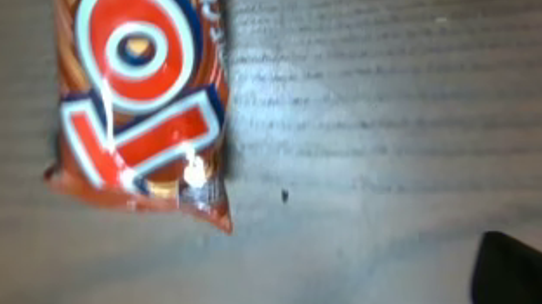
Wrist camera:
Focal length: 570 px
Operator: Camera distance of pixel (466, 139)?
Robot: 15.7 cm
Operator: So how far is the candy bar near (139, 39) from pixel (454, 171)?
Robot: 9.6 cm
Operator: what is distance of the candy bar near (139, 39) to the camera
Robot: 11.0 cm
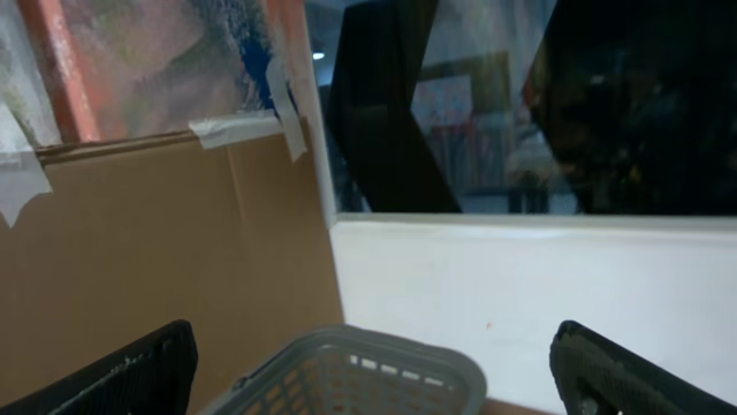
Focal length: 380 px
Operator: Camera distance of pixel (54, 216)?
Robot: 41.9 cm
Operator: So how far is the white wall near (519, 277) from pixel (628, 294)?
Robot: 16.2 cm
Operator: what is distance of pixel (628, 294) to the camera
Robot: 58.5 cm
